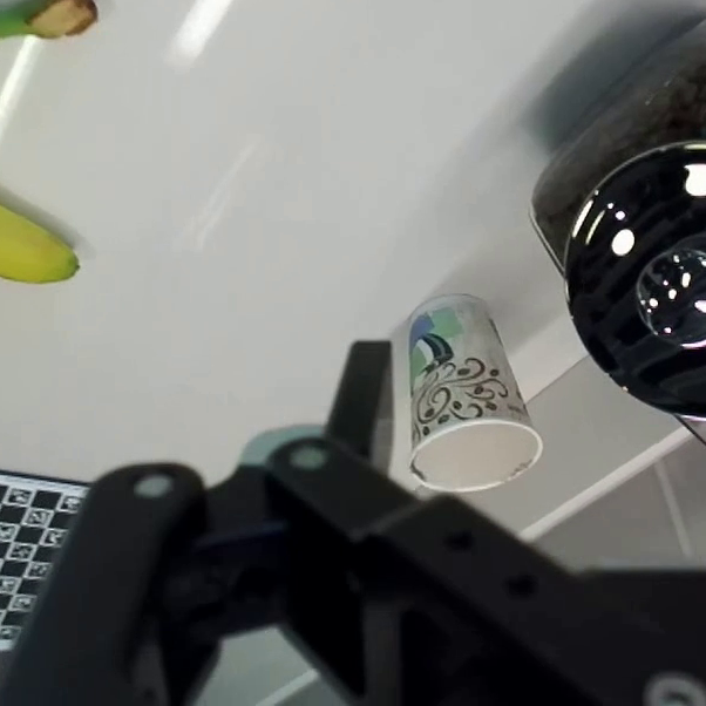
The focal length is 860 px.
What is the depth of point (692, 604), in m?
0.09
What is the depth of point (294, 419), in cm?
69.1
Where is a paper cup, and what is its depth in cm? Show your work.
Position in the image: (476, 440)
Opposite edges: (417, 310), (489, 486)
Span in pixels = sqrt((489 - 417)**2 + (486 - 310)**2) = 190 px
True span ~ 13.0 cm
Distance from the camera = focal length * true span / span in pixels = 860 * 13.0 / 190 = 58.8 cm
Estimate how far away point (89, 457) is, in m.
0.68
